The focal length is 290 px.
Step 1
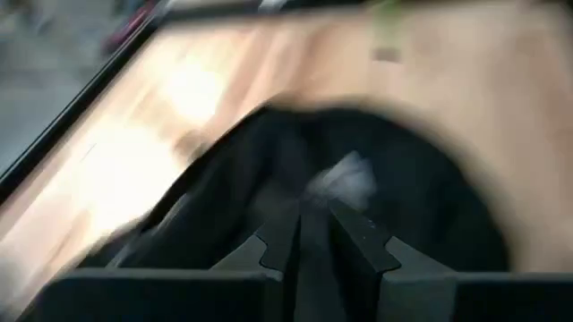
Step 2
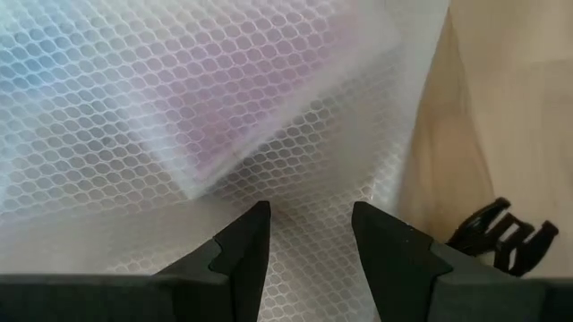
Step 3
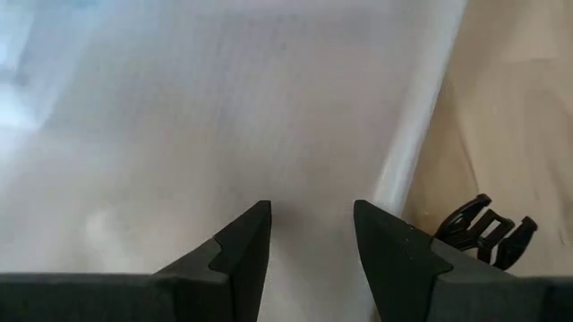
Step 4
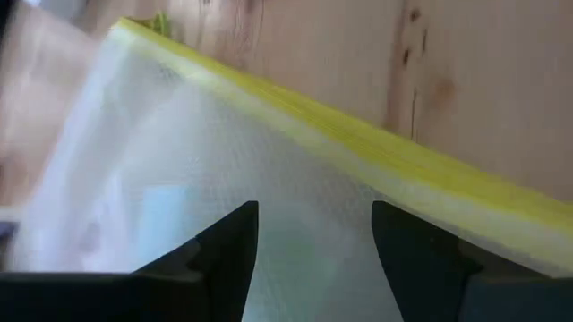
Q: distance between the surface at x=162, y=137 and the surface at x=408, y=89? approximately 14.6 centimetres
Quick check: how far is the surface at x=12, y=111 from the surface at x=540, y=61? approximately 44.8 centimetres
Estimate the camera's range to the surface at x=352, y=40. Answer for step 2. approximately 11.0 centimetres
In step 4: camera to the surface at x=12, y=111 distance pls approximately 31.5 centimetres
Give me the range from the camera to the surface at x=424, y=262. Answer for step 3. approximately 6.3 centimetres
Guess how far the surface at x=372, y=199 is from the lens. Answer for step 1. approximately 28.0 centimetres
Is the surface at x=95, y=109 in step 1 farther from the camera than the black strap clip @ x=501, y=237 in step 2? yes
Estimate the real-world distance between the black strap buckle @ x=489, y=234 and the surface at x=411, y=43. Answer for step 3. approximately 7.9 centimetres
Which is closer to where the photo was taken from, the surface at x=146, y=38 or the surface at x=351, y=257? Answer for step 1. the surface at x=351, y=257
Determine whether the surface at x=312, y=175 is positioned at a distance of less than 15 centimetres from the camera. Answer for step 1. no
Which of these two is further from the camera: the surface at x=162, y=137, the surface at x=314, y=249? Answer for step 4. the surface at x=162, y=137
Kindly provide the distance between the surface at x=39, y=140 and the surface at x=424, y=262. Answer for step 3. approximately 14.5 centimetres
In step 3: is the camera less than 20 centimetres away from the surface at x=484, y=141 yes
